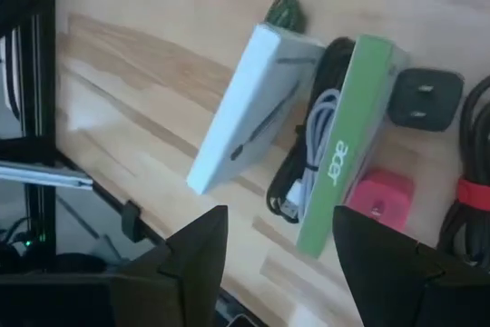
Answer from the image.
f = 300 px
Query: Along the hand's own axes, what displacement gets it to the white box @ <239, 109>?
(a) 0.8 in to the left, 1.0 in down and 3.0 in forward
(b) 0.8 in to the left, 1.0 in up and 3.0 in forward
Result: (b)
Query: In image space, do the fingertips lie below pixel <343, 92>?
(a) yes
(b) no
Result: (a)
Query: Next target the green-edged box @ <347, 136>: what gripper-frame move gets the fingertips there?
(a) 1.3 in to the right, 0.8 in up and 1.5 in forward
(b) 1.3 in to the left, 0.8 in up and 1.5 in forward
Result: (a)
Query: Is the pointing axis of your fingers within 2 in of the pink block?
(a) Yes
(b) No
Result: (b)
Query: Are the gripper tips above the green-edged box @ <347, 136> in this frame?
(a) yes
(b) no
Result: (b)
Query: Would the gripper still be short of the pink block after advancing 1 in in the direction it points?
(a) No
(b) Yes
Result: (b)
